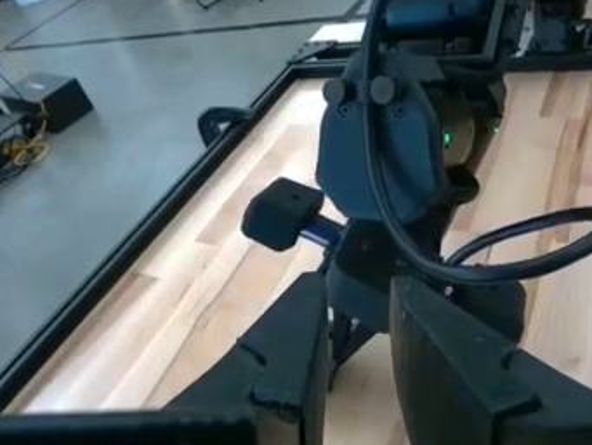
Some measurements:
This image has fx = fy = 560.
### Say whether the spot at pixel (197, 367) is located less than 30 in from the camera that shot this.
Yes.

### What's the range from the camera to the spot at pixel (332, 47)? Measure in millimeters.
844 mm.

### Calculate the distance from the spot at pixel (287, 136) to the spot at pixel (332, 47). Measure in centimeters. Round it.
21 cm.

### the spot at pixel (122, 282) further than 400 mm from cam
Yes.

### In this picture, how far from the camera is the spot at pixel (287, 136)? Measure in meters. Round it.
0.72 m.

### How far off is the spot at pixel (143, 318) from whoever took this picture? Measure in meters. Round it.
0.54 m.

